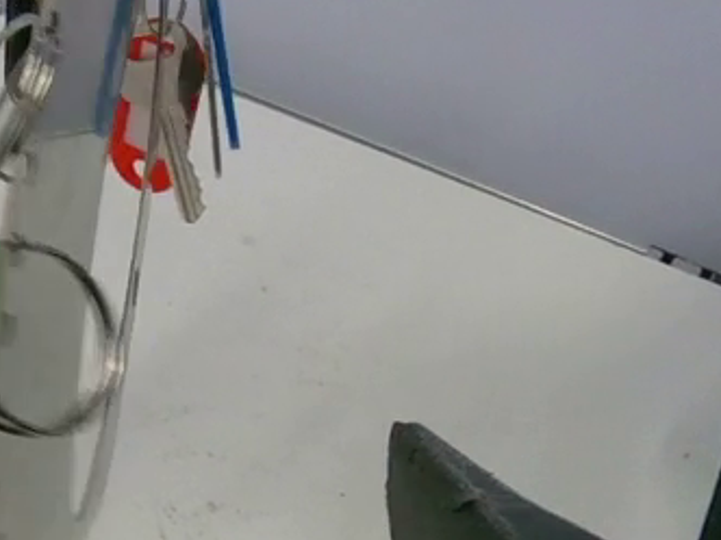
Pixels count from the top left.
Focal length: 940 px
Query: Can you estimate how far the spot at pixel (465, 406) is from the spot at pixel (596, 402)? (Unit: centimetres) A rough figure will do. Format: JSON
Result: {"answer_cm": 8}
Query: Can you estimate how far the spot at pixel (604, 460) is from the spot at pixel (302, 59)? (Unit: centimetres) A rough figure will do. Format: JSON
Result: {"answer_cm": 48}
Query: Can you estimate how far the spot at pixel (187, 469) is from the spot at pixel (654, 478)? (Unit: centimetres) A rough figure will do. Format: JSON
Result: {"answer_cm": 26}
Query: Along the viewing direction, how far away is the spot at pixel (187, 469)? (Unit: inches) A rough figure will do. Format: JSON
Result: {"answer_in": 18}
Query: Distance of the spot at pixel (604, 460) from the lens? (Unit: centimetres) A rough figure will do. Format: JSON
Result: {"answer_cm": 54}
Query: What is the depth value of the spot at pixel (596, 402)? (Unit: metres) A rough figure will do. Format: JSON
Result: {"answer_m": 0.58}
